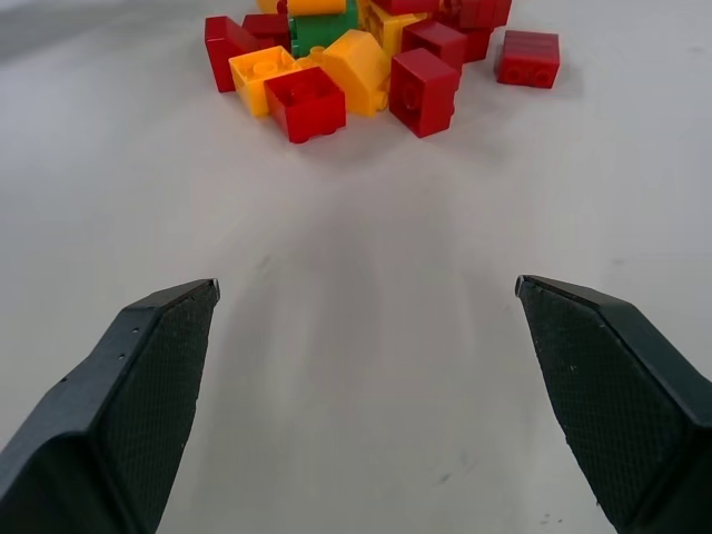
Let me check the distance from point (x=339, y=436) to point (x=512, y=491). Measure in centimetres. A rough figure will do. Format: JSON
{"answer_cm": 5}
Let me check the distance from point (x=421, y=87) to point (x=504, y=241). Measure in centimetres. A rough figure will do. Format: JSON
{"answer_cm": 8}
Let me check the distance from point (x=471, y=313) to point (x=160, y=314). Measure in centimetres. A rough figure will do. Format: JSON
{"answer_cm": 10}
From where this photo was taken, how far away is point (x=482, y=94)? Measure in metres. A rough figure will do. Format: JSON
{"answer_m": 0.24}
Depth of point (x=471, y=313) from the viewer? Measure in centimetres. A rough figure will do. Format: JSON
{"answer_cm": 15}
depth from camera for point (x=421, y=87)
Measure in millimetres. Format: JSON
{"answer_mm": 194}
